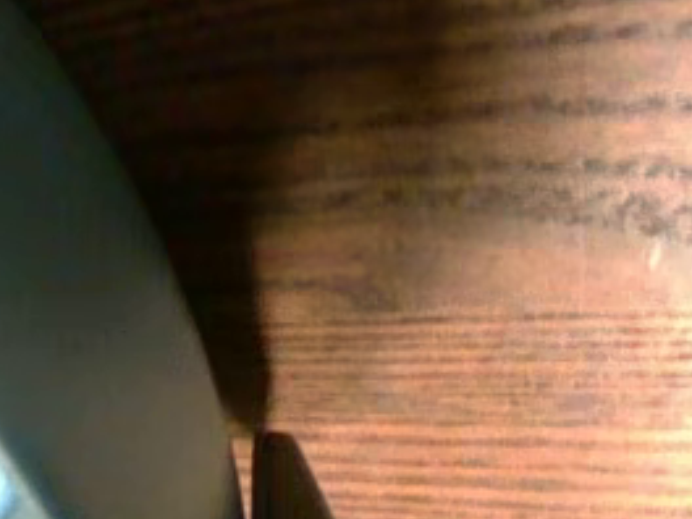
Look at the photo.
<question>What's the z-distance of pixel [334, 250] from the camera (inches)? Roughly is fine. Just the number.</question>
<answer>3</answer>
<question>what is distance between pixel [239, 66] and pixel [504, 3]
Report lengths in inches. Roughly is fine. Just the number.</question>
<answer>1</answer>
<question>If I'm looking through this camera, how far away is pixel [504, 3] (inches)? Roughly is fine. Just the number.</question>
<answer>3</answer>
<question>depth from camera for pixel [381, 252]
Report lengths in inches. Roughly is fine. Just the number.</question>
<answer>3</answer>
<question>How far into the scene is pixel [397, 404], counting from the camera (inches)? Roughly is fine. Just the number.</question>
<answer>4</answer>
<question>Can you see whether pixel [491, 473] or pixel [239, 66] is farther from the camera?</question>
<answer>pixel [491, 473]</answer>
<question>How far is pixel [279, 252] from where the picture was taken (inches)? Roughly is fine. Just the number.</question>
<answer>4</answer>
